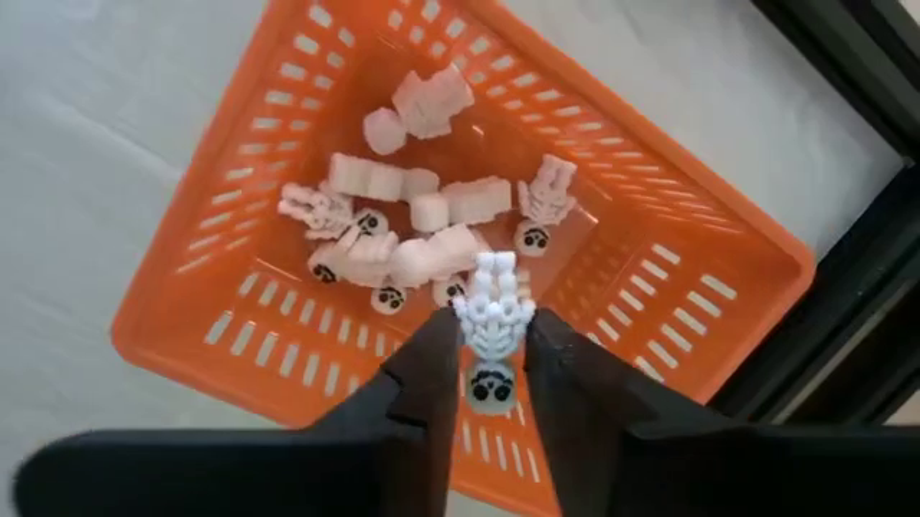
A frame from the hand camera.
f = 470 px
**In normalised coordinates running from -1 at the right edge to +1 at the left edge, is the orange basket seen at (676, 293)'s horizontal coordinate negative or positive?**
negative

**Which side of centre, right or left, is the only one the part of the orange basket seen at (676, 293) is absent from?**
left

